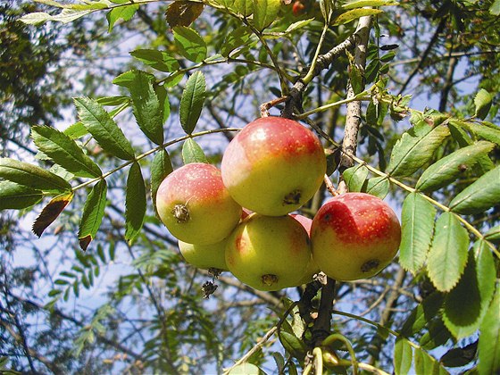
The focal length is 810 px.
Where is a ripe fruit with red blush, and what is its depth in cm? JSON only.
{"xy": [273, 166], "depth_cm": 24.1}
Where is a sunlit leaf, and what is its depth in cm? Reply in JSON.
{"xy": [134, 203], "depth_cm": 28.1}
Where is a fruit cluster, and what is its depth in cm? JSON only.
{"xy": [265, 206], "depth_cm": 24.7}
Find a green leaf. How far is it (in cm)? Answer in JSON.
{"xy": [465, 303], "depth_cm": 22.3}
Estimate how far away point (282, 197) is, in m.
0.245
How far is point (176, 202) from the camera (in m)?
0.258
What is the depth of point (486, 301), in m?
0.220
